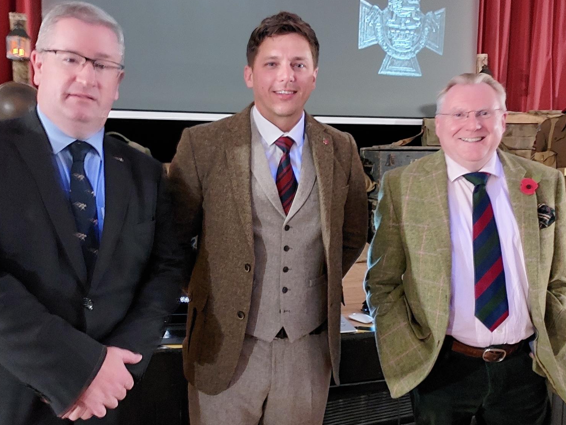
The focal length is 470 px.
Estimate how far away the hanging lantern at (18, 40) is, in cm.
286.5
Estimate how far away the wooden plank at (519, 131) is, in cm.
457.4
